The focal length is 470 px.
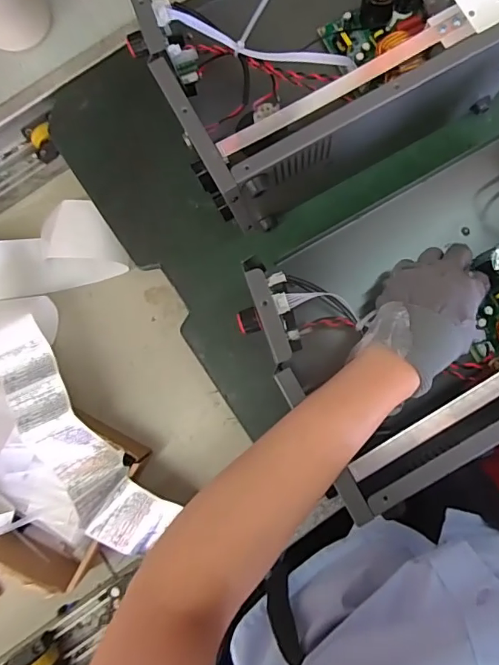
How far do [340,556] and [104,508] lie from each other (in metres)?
0.29

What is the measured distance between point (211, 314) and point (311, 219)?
17.1 cm

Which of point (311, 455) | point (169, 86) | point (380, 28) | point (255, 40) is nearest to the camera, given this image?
point (311, 455)

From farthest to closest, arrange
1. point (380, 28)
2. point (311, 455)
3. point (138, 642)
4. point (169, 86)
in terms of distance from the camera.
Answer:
point (380, 28) → point (169, 86) → point (311, 455) → point (138, 642)

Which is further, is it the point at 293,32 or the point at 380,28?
the point at 293,32

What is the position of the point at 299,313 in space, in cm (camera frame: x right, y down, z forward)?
(5.3, -2.2, 47.3)

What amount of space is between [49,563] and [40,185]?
50.7 centimetres

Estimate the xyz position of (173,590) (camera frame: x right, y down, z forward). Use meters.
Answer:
(-0.041, 0.147, 0.299)

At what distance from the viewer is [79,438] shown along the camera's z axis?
2.095 ft

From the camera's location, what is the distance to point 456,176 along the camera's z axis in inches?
19.24

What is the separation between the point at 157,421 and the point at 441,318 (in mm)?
438

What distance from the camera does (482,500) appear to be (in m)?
0.52

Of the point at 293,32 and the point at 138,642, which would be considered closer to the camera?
the point at 138,642

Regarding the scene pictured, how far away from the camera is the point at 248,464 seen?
1.091 ft

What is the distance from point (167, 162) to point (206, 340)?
0.23 metres

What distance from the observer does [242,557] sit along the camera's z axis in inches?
12.38

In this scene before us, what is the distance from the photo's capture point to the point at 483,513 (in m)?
0.50

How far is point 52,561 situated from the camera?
26.71 inches

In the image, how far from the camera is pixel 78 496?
658 mm

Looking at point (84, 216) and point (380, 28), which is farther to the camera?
point (84, 216)

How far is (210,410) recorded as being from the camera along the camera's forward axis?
2.174 feet

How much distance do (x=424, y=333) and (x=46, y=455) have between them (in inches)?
20.02

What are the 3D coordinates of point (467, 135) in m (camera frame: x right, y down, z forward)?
(0.271, -0.245, 0.533)
